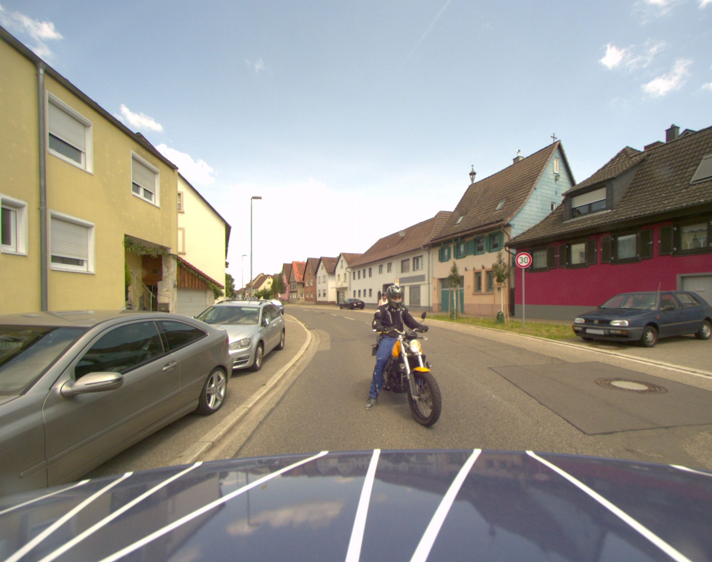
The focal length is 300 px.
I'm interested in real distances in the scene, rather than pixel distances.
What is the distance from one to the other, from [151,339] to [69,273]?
7092 millimetres

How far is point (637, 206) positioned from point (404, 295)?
21691 mm

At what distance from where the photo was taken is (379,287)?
37.2 meters

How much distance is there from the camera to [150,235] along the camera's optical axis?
37.3ft

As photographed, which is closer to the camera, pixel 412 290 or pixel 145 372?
pixel 145 372

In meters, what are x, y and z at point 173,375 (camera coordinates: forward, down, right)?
(3.36, 1.05, -1.97)

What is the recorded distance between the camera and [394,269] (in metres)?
33.3

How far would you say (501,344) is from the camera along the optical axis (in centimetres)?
899

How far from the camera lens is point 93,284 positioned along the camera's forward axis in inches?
346

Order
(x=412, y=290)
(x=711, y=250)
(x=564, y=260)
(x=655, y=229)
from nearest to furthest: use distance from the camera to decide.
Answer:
(x=711, y=250)
(x=655, y=229)
(x=564, y=260)
(x=412, y=290)

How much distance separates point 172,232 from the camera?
42.1 ft

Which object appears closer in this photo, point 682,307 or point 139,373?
point 139,373

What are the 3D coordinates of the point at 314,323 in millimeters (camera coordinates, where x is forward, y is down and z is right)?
(20074, 2935, -2663)

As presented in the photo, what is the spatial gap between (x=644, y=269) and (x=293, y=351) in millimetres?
14061

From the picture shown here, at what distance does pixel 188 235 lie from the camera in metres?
22.2

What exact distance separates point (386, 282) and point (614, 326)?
92.9 feet

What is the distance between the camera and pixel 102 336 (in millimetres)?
2962

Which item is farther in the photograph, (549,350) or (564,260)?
(564,260)

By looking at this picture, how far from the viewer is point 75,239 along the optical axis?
8.45 meters

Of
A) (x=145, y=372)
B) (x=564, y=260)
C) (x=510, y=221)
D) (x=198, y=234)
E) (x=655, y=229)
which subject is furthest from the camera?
(x=198, y=234)

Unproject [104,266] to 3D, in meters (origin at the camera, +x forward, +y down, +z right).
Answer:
(9.21, -0.36, -7.16)

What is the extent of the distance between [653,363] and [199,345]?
8.69 meters

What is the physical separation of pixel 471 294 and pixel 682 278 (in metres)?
11.6
